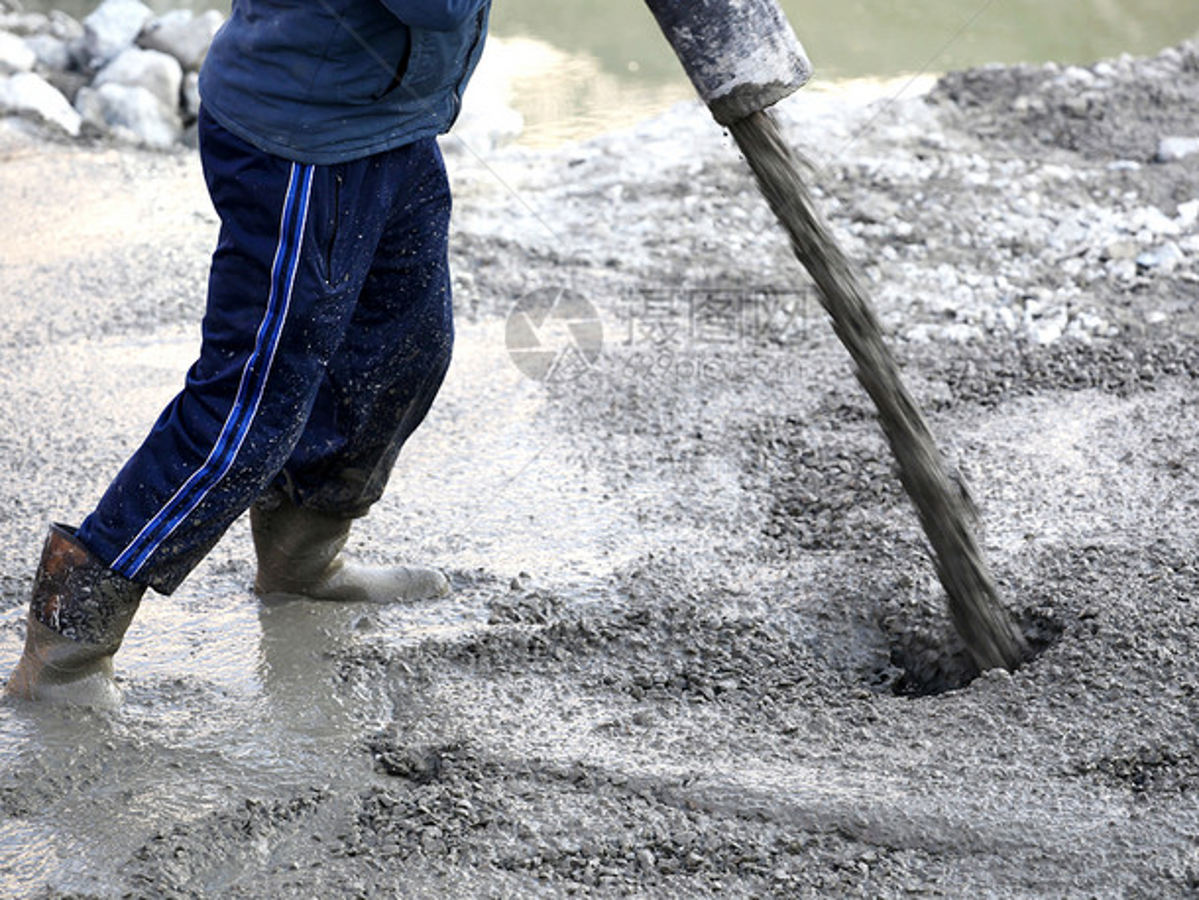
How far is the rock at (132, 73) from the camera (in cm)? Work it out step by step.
Opposite edges: (94, 77), (180, 105)
Real size: about 34.5 cm
Apparent size = sqrt((180 - 94)^2 + (105 - 77)^2) = 90 px
Focal length: about 2840 px
Depth = focal length * real size / apparent size = 2840 * 34.5 / 90 = 1088.7 cm
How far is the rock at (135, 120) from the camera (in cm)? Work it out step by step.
Opposite edges: (76, 98), (182, 128)
Real size: about 40.8 cm
Apparent size = sqrt((182 - 76)^2 + (128 - 98)^2) = 110 px
Depth = focal length * real size / apparent size = 2840 * 40.8 / 110 = 1053.4 cm
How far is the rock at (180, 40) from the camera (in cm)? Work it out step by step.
Opposite edges: (143, 26), (205, 57)
Real size: about 27.2 cm
Apparent size = sqrt((205 - 143)^2 + (57 - 26)^2) = 69 px
Depth = focal length * real size / apparent size = 2840 * 27.2 / 69 = 1119.5 cm
